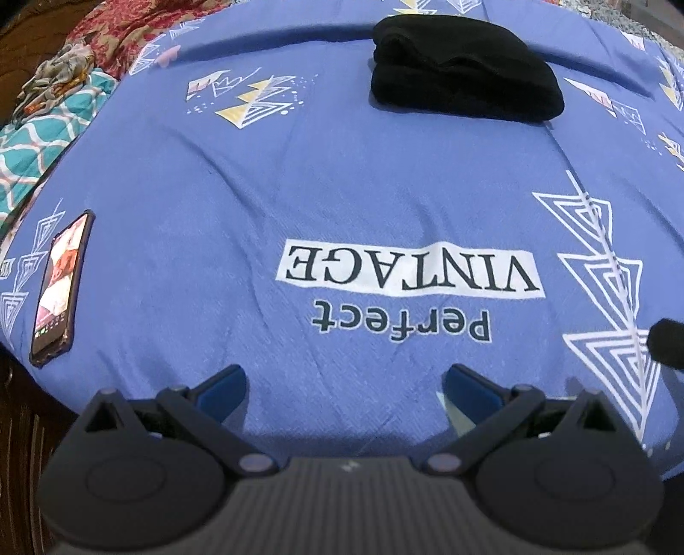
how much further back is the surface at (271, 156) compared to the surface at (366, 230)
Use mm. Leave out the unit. 49
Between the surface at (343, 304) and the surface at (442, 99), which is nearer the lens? surface at (343, 304)
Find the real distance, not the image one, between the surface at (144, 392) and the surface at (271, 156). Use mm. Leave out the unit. 205
